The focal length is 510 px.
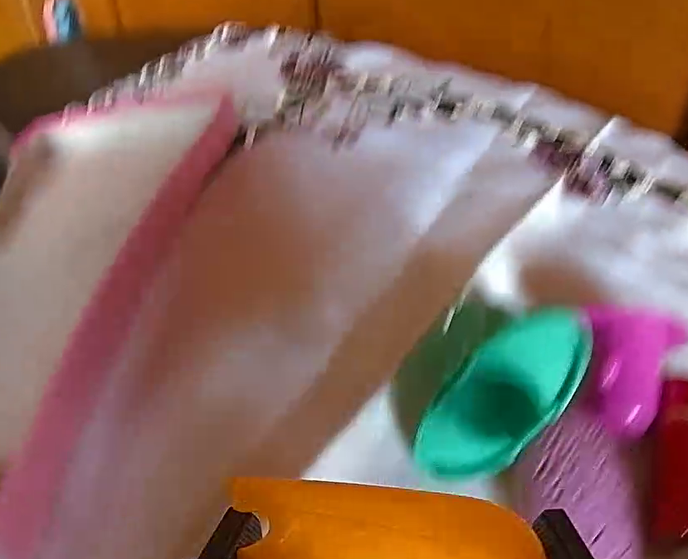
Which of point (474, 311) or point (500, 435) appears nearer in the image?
point (500, 435)

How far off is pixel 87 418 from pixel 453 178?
229mm

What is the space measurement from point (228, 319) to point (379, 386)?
0.076 m

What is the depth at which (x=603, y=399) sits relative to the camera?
0.168 meters

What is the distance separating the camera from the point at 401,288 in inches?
9.17

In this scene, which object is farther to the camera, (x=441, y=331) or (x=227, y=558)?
(x=441, y=331)

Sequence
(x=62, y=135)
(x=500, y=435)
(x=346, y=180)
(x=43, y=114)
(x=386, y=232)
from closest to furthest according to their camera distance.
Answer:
(x=500, y=435) < (x=386, y=232) < (x=346, y=180) < (x=62, y=135) < (x=43, y=114)

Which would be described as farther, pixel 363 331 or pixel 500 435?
pixel 363 331

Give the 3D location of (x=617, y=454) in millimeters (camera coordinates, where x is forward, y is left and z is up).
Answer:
(154, -97, -59)

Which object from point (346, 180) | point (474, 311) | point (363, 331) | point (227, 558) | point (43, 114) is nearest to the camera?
point (227, 558)

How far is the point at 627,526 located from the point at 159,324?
0.210 m

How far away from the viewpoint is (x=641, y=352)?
0.552ft

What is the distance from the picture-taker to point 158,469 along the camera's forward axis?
17.7 cm

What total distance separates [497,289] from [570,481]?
0.105 meters

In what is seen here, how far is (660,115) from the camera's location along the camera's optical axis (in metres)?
0.367

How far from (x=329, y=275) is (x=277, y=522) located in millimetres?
154

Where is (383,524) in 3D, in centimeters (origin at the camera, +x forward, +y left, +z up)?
(9.2, -0.7, -4.8)

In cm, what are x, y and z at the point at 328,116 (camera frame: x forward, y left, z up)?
(34.5, 1.3, 11.5)

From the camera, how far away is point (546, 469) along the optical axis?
150mm

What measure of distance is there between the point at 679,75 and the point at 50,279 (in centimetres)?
47.2

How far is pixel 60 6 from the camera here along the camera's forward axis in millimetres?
801

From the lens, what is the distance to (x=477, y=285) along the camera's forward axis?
0.755 feet

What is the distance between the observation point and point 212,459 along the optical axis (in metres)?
0.180
